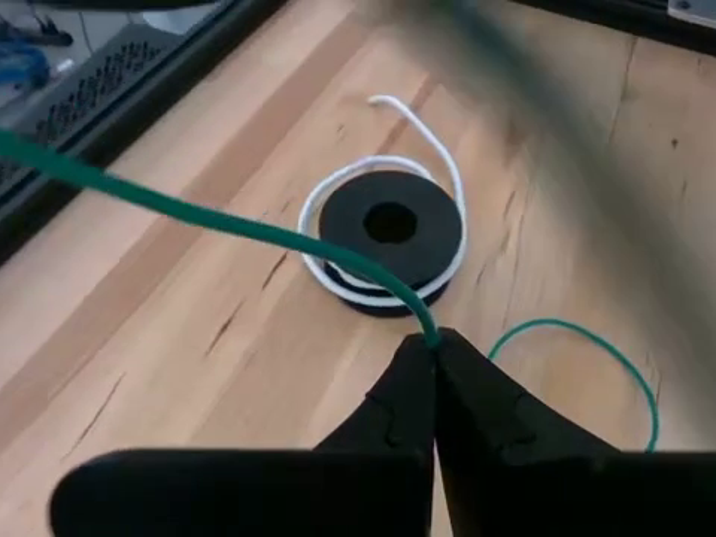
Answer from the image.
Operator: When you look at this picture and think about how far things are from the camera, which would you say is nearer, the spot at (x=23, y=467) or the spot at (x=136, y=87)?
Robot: spot at (x=23, y=467)
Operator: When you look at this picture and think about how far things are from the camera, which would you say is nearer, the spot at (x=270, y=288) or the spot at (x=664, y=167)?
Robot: spot at (x=270, y=288)
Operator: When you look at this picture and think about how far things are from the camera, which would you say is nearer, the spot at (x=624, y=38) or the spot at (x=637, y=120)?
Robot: spot at (x=637, y=120)
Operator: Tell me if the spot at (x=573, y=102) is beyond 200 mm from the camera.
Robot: yes
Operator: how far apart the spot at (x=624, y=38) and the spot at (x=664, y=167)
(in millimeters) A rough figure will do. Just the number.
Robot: 140
